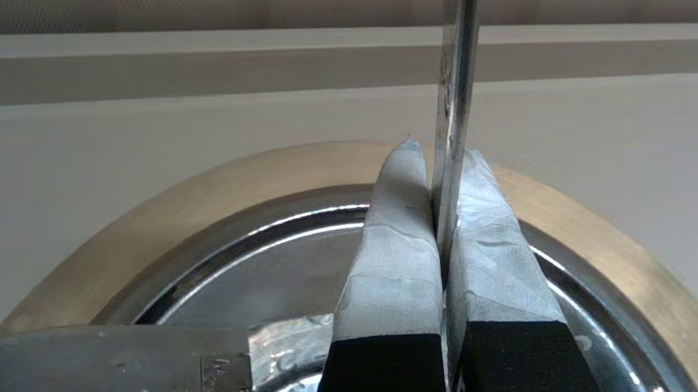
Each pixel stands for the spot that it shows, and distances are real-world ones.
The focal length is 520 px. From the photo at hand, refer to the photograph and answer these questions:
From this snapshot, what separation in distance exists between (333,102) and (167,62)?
0.296 feet

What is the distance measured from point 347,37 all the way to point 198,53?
79 mm

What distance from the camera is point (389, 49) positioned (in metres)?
0.29

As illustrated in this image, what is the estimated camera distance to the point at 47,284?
0.708ft

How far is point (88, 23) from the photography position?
0.28m

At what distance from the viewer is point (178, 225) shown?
0.24 m

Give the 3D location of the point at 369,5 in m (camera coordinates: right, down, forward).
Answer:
(0.012, -0.109, 0.292)

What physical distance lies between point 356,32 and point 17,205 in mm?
187

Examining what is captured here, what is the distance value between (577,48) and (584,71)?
0.076ft

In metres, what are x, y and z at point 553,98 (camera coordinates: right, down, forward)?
(0.131, -0.063, 0.319)

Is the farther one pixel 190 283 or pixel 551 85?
pixel 551 85

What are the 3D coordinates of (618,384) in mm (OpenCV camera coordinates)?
(116, 81, 213)

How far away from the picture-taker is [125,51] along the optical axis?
0.26 meters

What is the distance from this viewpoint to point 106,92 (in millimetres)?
276

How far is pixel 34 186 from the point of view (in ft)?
0.83

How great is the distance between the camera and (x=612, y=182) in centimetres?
28.6

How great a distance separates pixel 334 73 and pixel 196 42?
0.07m

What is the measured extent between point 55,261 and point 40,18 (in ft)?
0.43

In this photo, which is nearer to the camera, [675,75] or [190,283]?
[190,283]

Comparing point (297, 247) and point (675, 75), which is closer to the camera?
point (297, 247)

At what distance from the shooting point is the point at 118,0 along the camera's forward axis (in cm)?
27.0
